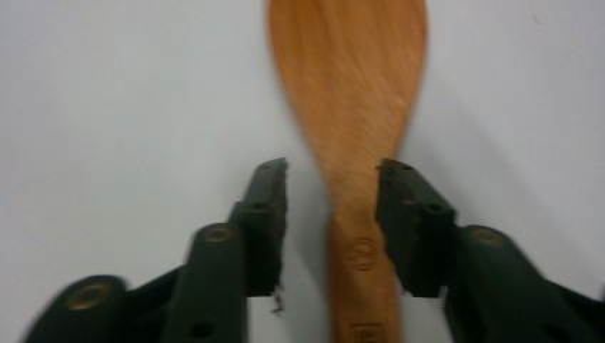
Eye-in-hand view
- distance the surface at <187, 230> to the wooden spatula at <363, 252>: 0.07 m
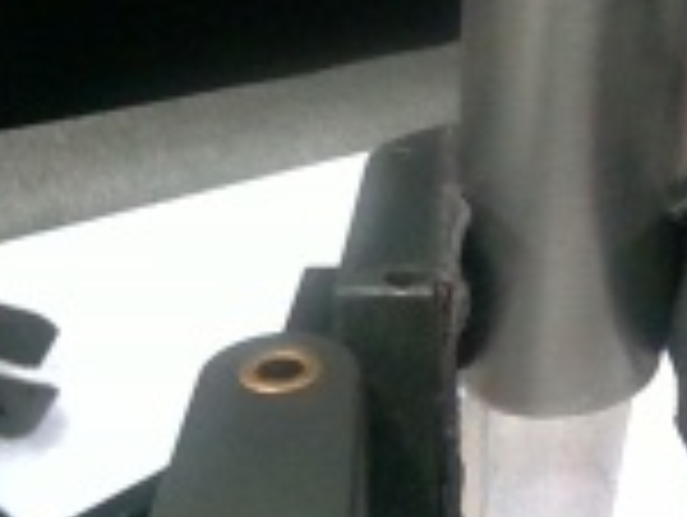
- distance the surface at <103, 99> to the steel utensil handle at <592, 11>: 1.43 m
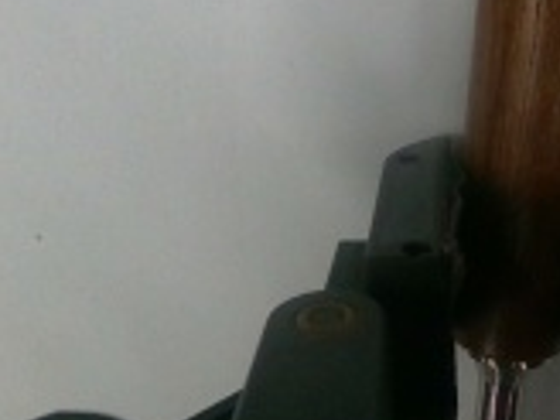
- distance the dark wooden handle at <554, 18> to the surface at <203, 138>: 0.06 m
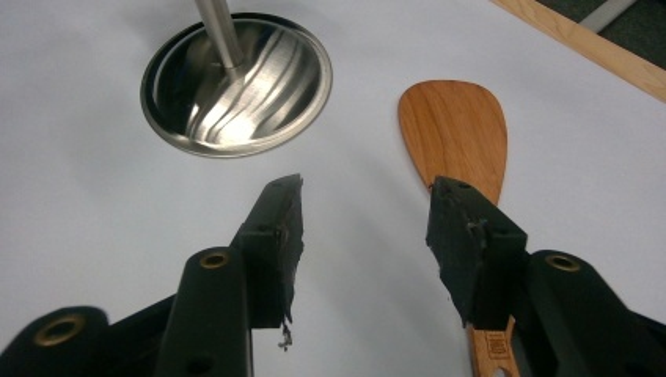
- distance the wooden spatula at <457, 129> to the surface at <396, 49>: 0.09 m
